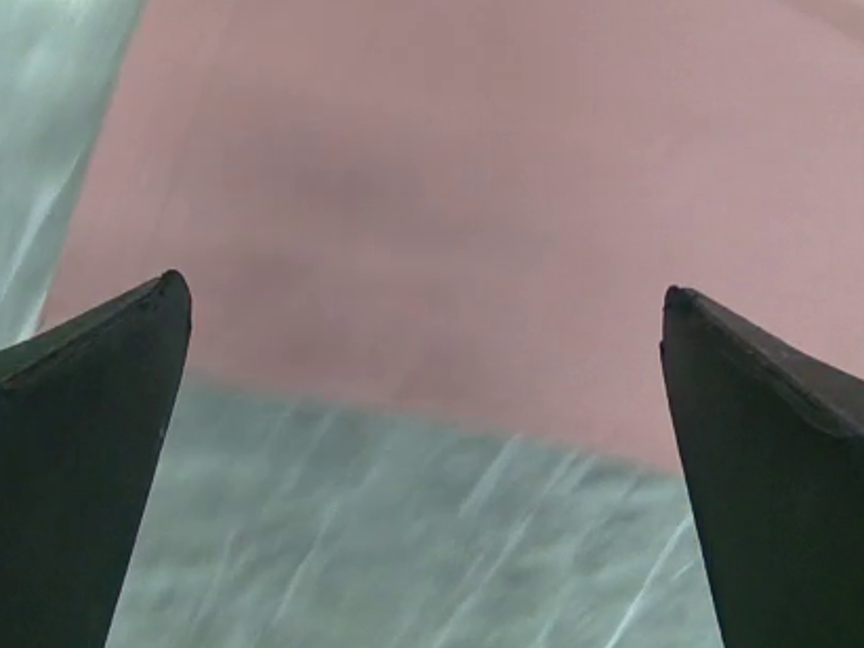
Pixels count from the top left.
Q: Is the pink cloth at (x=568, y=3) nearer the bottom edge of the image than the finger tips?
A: no
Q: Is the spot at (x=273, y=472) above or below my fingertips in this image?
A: below
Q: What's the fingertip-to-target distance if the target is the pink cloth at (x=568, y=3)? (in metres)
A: 0.186 m
